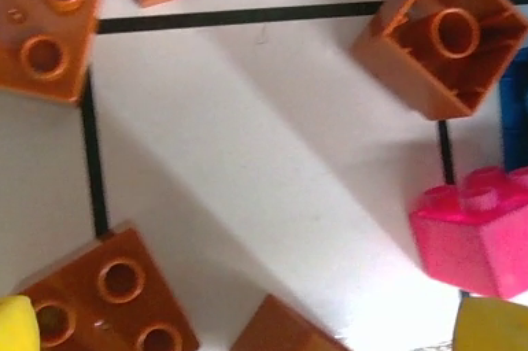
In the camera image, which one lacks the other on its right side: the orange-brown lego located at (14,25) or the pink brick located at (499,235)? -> The pink brick.
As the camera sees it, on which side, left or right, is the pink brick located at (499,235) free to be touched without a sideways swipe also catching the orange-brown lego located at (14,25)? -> Right.
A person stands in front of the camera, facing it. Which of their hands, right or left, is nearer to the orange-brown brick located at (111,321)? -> Right.
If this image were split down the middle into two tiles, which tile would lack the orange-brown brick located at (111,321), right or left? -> Right.
